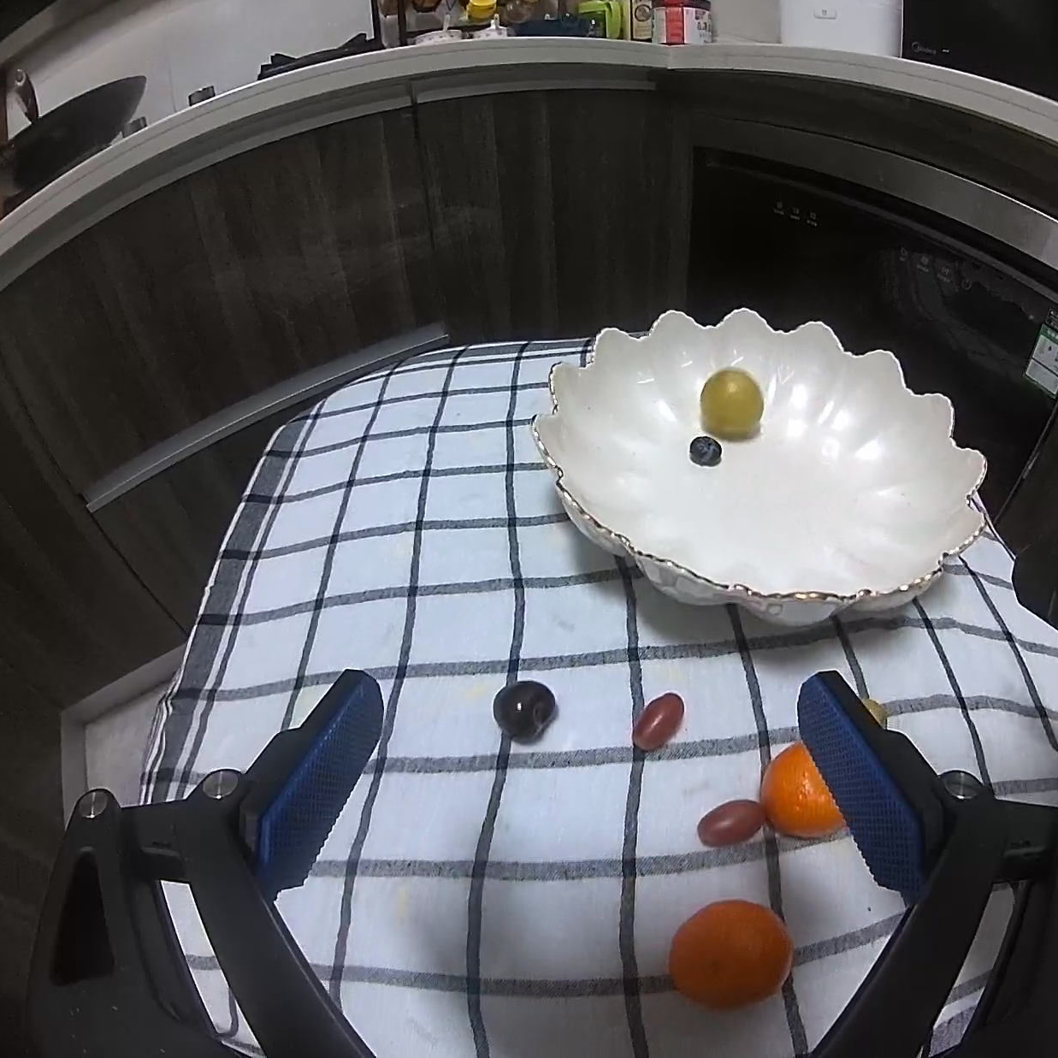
If the yellow-green fruit near (731, 399) were pushed directly toward the centre of the photo, which way would it move in the image, left or right?
left
Should the operator aim the camera further left or right to frame the yellow-green fruit near (731, 399) in the middle?
right
If the yellow-green fruit near (731, 399) is ranked as more distant from the camera than the blueberry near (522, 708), is that ranking correct or wrong?
correct
In 'the blueberry is ___ the camera than the yellow-green fruit near (731, 399)', which phrase, farther from or closer to, would make the sentence right?
closer to
